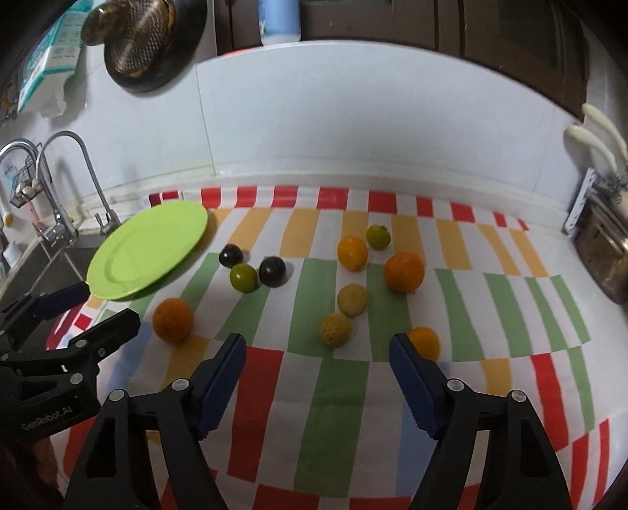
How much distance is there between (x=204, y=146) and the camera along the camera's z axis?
1.106 ft

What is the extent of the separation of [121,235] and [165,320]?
270mm

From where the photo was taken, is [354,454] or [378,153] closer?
[354,454]

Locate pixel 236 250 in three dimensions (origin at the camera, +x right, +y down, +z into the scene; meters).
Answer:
(-0.089, -0.021, 0.257)

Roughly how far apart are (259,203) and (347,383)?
0.299m

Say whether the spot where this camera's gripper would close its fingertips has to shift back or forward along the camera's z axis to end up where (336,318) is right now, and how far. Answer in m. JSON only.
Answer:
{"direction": "forward", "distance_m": 0.058}

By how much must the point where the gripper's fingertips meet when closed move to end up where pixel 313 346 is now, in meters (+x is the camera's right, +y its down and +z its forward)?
(-0.004, 0.027, 0.065)

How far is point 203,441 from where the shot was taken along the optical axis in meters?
0.132

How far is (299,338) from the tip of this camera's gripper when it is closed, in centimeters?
7.6

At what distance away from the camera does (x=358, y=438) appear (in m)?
0.137

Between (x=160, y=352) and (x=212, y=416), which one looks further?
(x=160, y=352)

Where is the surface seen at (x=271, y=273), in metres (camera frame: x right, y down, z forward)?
(-0.045, 0.003, 0.232)

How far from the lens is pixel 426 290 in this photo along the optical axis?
0.762 ft

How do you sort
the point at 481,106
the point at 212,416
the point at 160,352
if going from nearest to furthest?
the point at 212,416, the point at 160,352, the point at 481,106

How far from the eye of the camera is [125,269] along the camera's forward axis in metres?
0.265

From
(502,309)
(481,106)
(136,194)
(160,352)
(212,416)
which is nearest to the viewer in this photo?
(212,416)

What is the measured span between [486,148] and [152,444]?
0.545m

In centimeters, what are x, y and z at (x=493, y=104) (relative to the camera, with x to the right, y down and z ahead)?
(26.3, -24.8, 22.4)

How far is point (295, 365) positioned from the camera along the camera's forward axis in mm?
182

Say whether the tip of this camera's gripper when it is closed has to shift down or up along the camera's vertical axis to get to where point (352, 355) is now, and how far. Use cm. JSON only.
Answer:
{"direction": "down", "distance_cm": 3.3}

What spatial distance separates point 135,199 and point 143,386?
0.425 m

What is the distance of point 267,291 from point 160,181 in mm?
355

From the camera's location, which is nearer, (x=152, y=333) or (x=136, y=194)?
(x=152, y=333)

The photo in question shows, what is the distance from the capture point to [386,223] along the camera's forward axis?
31.7 cm

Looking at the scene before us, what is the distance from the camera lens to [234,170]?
36.8cm

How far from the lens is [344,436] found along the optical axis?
139 millimetres

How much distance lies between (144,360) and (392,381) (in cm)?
22.5
